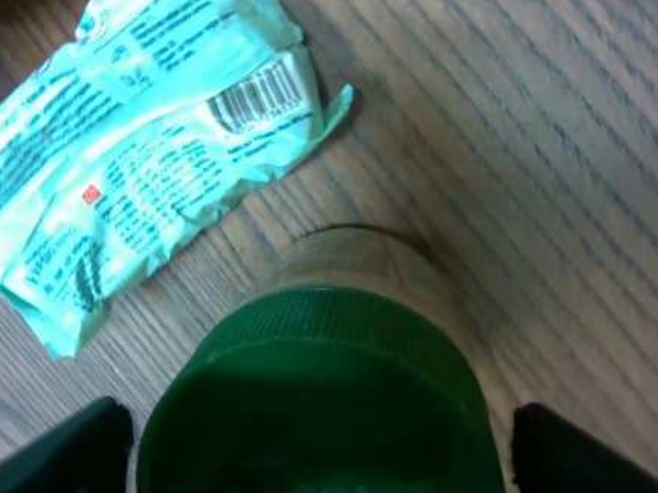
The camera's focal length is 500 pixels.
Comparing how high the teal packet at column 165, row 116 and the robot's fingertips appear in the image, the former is higher.
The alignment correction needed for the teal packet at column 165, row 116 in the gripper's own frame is 45 millimetres left and 47 millimetres up.
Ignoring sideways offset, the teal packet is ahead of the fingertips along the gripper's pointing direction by 63 millimetres.
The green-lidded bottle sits 17 millimetres from the gripper's fingertips.
